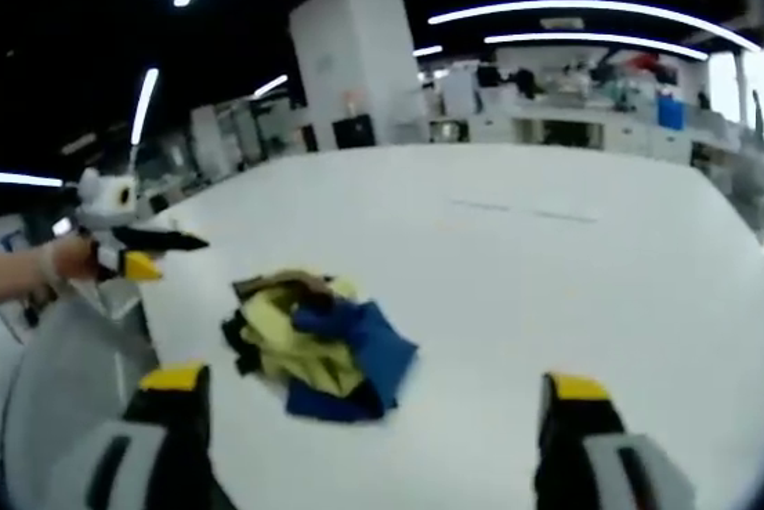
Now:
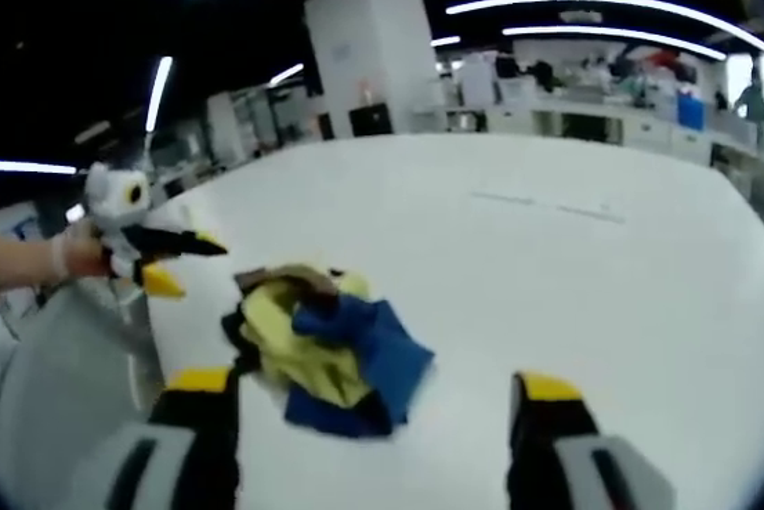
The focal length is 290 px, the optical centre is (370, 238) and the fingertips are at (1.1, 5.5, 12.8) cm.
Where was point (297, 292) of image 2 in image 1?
[295, 294]
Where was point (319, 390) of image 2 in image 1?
[317, 382]
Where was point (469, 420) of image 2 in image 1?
[452, 404]
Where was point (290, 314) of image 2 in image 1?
[289, 314]
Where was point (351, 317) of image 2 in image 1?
[345, 315]
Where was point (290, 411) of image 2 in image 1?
[291, 402]
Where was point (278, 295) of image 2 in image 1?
[276, 298]
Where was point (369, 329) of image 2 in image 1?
[359, 325]
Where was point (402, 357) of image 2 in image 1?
[390, 350]
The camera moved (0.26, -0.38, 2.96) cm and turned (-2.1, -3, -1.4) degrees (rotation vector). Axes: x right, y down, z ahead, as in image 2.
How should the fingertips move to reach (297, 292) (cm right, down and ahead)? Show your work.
Same point in image 1: (295, 294)
Lens distortion: too large to triangulate
Depth by eye ≈ 23.3 cm
Right of the camera = (x - centre x) · depth / focal length = (297 - 370) · 23.3 / 290 = -5.9 cm
Down from the camera = (y - centre y) · depth / focal length = (292 - 238) · 23.3 / 290 = 4.3 cm
Offset = (right, down, depth) - fingertips = (-5.9, 4.3, 23.3) - (1.1, 5.5, 12.8) = (-7.0, -1.2, 10.5) cm
Between the fingers? no
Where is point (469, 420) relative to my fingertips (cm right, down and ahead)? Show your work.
Same point in image 1: (452, 404)
Lens distortion: too large to triangulate
Depth by eye ≈ 17.1 cm
Right of the camera ≈ 7.1 cm
Down from the camera ≈ 13.1 cm
Offset = (right, down, depth) - fingertips = (7.1, 13.1, 17.1) - (1.1, 5.5, 12.8) = (6.0, 7.6, 4.3) cm
Between the fingers? no
